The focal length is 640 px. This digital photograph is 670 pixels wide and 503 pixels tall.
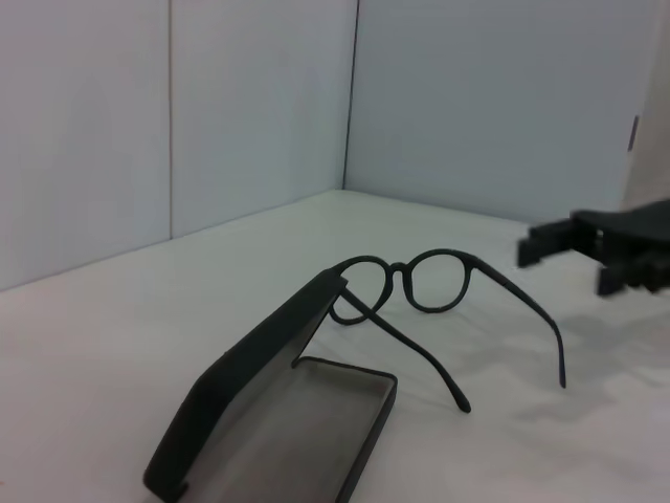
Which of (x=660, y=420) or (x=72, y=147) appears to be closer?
(x=660, y=420)

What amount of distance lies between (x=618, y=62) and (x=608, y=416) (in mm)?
557

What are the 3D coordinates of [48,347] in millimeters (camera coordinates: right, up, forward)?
(-190, -63, 437)

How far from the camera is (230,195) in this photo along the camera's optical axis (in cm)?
75.4

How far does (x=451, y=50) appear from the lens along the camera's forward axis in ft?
2.902

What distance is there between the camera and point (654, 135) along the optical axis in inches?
32.70

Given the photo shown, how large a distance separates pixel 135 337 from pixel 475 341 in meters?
0.258

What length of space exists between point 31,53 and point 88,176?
0.113 metres

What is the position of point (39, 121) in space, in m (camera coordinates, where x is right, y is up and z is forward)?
(-0.225, 0.104, 0.500)

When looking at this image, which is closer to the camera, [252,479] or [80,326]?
[252,479]

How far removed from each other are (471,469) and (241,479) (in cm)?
12.2

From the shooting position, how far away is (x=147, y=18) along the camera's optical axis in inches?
22.57

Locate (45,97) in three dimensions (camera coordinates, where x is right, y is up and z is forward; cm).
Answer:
(-22.0, 12.2, 50.0)

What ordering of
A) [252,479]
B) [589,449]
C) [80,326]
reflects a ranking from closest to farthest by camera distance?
1. [252,479]
2. [589,449]
3. [80,326]

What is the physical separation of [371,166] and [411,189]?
0.241 feet

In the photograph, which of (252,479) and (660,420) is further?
(660,420)

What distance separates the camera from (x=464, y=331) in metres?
0.519

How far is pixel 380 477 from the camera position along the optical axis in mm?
331

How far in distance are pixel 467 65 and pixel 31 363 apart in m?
0.687

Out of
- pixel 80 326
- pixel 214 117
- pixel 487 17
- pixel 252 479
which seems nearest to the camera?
pixel 252 479

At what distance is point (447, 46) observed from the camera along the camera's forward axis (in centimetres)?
88.5

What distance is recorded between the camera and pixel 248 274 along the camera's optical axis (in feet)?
1.981

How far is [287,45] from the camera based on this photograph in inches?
30.86
